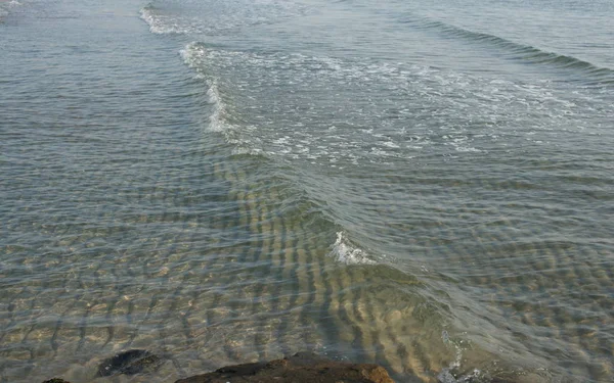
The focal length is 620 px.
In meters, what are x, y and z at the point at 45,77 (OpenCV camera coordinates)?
(-9.68, -4.25, 22.94)

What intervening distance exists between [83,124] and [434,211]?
1062 cm

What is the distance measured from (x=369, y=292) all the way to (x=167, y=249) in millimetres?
3506

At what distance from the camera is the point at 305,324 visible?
8117mm

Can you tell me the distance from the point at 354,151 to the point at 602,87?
10798mm

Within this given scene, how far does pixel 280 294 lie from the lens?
8.84 m

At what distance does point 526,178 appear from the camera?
1319cm

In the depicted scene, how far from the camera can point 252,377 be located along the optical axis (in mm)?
6066

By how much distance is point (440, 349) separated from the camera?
7547 millimetres

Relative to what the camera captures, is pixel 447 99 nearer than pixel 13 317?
No

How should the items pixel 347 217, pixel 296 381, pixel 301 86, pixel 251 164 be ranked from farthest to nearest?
pixel 301 86
pixel 251 164
pixel 347 217
pixel 296 381

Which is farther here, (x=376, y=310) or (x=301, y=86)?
(x=301, y=86)

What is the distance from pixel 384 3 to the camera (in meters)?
45.8

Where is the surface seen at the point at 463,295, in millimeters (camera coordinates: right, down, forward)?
(2229, 1491, 8844)

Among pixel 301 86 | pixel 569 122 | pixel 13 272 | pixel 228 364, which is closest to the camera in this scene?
pixel 228 364

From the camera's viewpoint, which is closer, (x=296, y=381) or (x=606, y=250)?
(x=296, y=381)

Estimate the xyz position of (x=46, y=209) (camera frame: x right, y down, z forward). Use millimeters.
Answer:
(-4951, 350, 11773)

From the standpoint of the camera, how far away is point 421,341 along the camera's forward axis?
7.72m

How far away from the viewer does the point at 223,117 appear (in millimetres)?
17500

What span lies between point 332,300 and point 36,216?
6171 mm

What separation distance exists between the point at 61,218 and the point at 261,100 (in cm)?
976

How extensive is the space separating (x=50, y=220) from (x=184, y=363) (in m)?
5.34

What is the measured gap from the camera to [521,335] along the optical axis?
7.95 m
